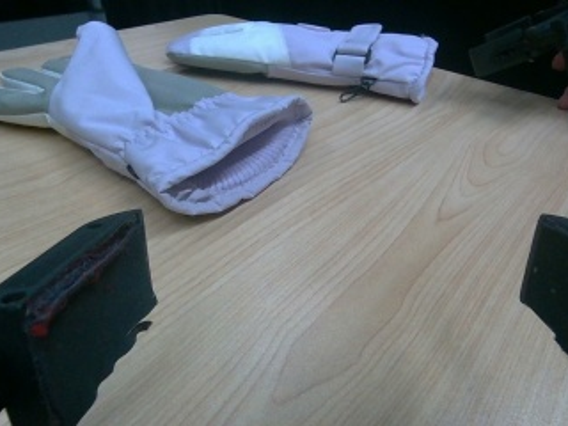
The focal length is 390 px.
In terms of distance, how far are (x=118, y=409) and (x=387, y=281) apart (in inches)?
4.46

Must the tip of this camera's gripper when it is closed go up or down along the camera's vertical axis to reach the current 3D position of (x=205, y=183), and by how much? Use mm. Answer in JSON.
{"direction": "up", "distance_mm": 23}

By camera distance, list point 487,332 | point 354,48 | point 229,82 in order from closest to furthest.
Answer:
point 487,332, point 354,48, point 229,82

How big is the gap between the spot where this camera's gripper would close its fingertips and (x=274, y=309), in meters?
0.057

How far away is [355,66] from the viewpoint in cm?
32.0

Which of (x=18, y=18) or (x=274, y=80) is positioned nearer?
(x=274, y=80)

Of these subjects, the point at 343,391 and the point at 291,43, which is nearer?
the point at 343,391

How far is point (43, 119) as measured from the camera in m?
0.259

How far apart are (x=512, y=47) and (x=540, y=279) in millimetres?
273

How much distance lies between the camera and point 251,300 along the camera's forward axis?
0.526 feet

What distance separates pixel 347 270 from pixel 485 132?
0.624ft

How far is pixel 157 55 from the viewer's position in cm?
41.9

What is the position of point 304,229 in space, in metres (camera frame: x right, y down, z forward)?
(0.011, 0.009, 0.196)

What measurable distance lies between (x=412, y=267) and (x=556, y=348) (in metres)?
0.062

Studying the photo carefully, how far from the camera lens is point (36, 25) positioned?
1.432 metres

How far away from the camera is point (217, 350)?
0.142 meters

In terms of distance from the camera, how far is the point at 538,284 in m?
0.083

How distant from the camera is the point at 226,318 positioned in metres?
0.153

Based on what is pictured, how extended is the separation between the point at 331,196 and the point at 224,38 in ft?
0.704

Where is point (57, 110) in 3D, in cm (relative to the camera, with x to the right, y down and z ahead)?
(-13.7, -6.2, 23.9)

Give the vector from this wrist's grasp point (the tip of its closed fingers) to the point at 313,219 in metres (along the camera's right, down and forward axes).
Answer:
(0.001, -0.004, 0.090)

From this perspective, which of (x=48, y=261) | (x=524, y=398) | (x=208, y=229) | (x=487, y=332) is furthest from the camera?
(x=208, y=229)

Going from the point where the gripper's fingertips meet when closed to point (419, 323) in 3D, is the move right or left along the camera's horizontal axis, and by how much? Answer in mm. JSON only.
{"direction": "right", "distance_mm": 40}

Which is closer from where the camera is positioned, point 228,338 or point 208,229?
point 228,338

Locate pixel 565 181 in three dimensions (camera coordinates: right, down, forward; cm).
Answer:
(17.8, -2.0, 23.4)

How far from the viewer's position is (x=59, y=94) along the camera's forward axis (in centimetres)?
24.1

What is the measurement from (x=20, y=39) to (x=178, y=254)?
165.6 centimetres
